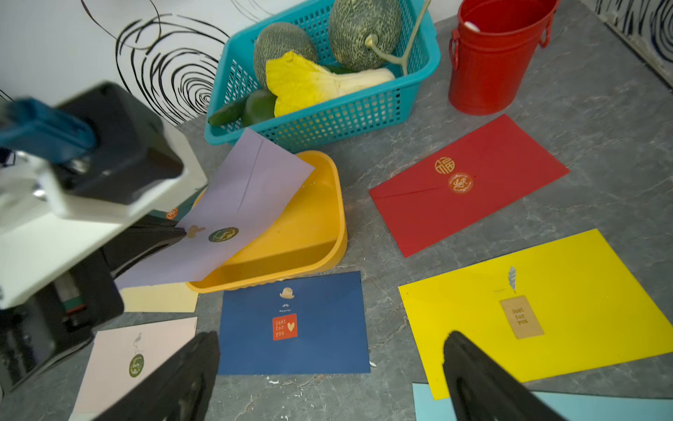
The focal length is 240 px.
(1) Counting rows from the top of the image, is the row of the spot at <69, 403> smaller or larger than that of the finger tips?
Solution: larger
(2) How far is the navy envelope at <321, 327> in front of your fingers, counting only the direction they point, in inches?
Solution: ~5.9 inches
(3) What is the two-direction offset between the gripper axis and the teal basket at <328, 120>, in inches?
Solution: left by 0.3 inches and up by 1.6 inches
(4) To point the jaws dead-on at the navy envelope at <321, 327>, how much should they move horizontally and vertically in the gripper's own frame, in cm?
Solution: left by 1.4 centimetres and down by 18.0 centimetres
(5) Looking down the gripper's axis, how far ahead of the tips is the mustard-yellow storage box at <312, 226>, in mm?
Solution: ~257 millimetres
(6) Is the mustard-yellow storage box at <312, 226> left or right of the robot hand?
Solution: left
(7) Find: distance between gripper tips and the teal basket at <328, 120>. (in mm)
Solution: ~313 millimetres
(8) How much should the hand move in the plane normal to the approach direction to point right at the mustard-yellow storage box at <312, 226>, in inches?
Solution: left by 1.2 inches and down by 3.9 inches
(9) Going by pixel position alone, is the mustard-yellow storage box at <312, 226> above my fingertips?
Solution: yes
